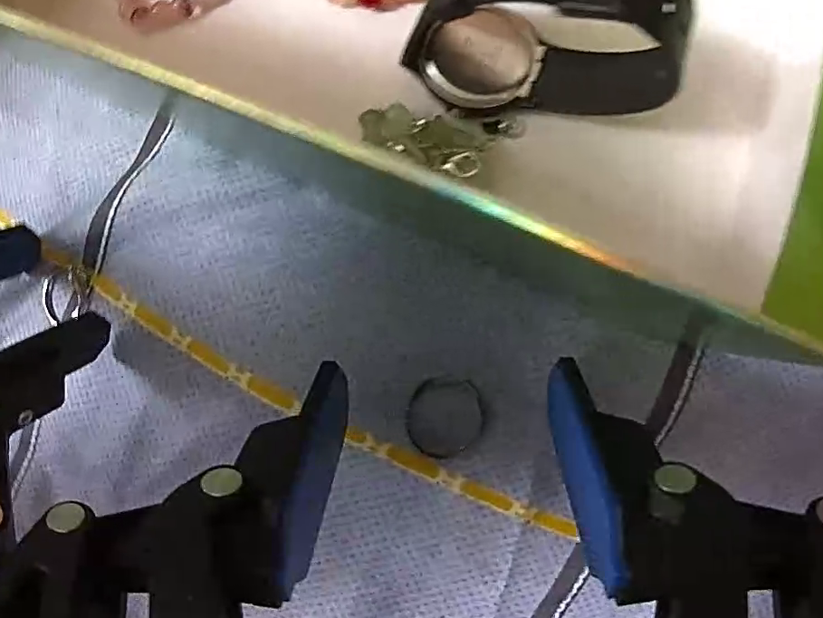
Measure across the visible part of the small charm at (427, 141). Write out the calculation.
Real span: about 3.4 cm
Edge pixels: (360, 125), (484, 155)
Span in the image = sqrt((484 - 360)^2 + (155 - 125)^2) = 128 px
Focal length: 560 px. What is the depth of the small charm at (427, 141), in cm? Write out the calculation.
Depth = focal length * real span / span in the image = 560 * 3.4 / 128 = 14.9 cm
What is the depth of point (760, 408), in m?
0.14
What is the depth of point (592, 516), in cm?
8.0
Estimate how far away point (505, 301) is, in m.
0.15
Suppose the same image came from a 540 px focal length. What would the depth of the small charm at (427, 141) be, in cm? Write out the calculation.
Depth = focal length * real span / span in the image = 540 * 3.4 / 128 = 14.3 cm
